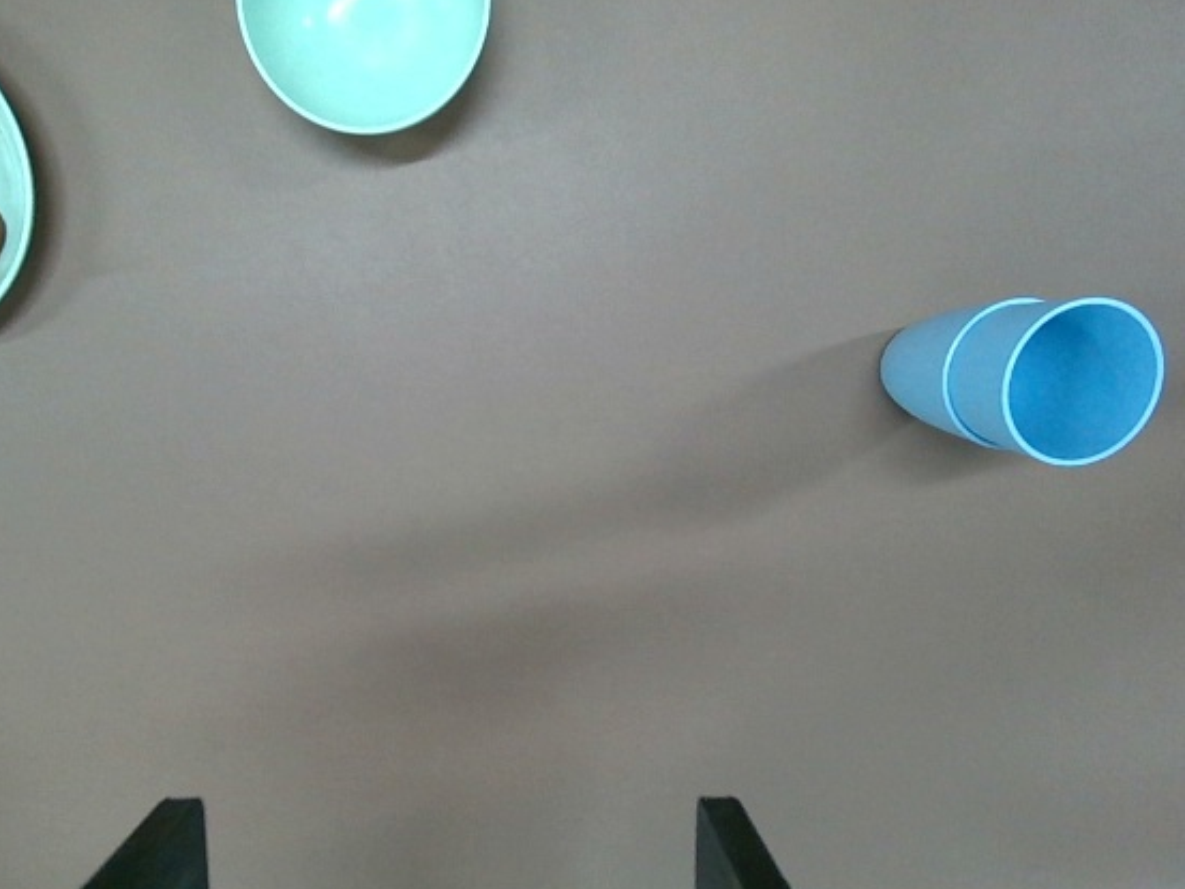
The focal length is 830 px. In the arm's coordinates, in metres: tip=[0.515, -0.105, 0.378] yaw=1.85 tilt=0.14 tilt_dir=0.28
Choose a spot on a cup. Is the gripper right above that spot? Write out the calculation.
Cup: pixel (1053, 384)
Going straight down, the gripper lands at: (488, 461)
Offset right in the picture ≈ 0.310 m
Offset up in the picture ≈ 0.051 m
Picture right, in the arm's axes = (cos(yaw), sin(yaw)) = (cos(1.85), sin(1.85)) = (-0.276, 0.961)
Picture up, in the arm's axes = (-sin(yaw), cos(yaw)) = (-0.961, -0.276)
Move = offset right * picture right + offset up * picture up = 0.310 * (-0.276, 0.961) + 0.051 * (-0.961, -0.276) = (-0.135, 0.284) m
Target = tip + move = (0.515, -0.105) + (-0.135, 0.284) = (0.380, 0.179) m
Length of the move = sqrt((-0.135)^2 + 0.284^2) = 0.314 m
Lined up (within 0.02 m)? 0.314 >= 0.02, so no
